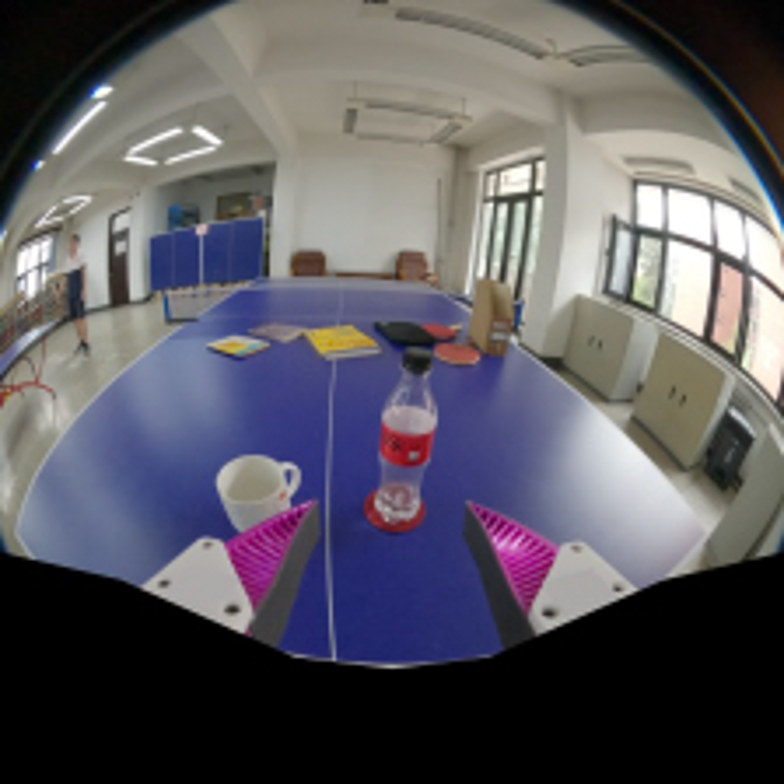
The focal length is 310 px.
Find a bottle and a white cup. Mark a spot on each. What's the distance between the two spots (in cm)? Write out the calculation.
Bottle: pixel (411, 418), depth ≈ 32.0 cm
White cup: pixel (250, 488), depth ≈ 37.9 cm
Gap in the image plane ≈ 24.3 cm
Depth gap = 37.9 − 32.0 = 5.9 cm
Distance = √(gap in the image plane² + depth gap²) = √(24.3² + 5.9²) = 25.0 cm
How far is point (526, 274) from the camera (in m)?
4.263
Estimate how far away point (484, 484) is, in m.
0.486
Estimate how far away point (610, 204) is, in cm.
247.3
